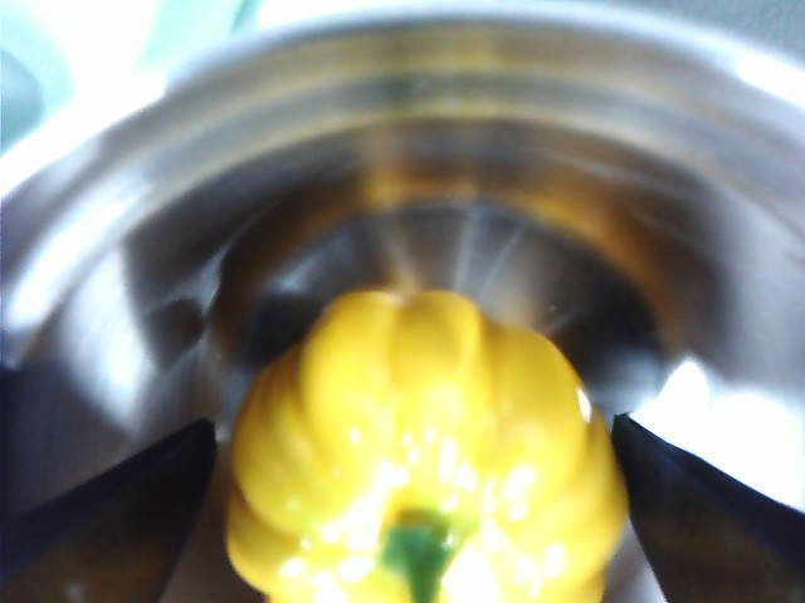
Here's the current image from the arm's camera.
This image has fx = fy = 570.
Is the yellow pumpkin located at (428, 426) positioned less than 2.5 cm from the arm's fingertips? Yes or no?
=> no
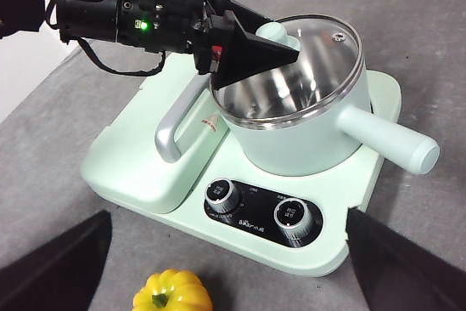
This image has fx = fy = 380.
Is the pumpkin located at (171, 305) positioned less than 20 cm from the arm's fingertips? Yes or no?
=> no
